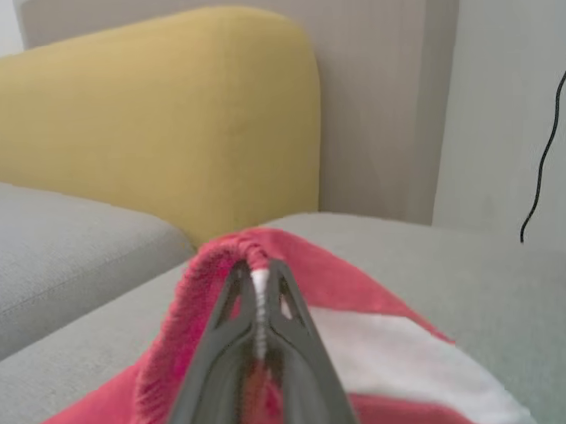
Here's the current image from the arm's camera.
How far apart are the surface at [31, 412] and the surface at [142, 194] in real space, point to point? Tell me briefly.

Straight line: 57.0 centimeters.

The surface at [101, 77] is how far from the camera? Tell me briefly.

Maybe 72.4 centimeters.

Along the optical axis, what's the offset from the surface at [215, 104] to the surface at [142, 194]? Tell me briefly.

Around 14.1 centimeters, I think.

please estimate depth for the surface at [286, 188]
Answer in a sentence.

The surface at [286, 188] sits about 72.2 centimeters away.

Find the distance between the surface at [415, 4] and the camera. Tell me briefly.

68.6 centimeters or so.

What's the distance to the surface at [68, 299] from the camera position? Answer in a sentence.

It's 44.7 centimeters away.

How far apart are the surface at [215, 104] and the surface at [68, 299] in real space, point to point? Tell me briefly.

About 35.1 centimeters, straight-line.

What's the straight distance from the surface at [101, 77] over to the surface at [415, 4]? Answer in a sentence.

My estimate is 59.0 centimeters.

